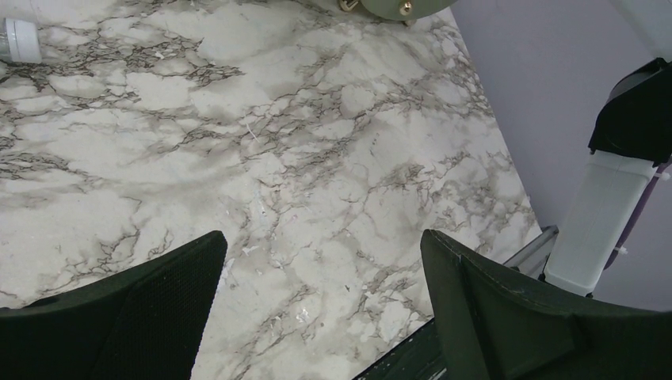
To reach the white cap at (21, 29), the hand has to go left.
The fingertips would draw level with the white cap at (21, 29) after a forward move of 18 cm.
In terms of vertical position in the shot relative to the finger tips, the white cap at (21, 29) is further up.
